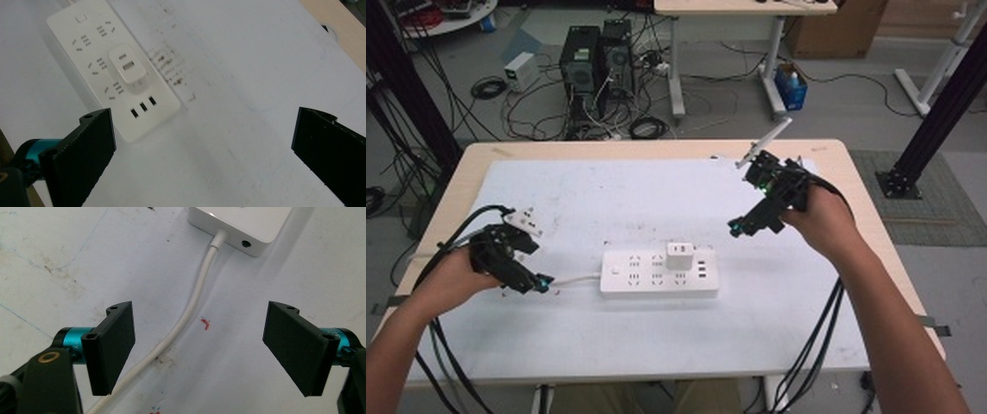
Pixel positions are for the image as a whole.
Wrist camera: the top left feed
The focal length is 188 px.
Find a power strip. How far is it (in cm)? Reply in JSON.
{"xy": [107, 65], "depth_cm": 25.3}
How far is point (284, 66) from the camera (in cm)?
30.3
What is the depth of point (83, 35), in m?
0.26
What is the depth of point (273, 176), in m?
0.27
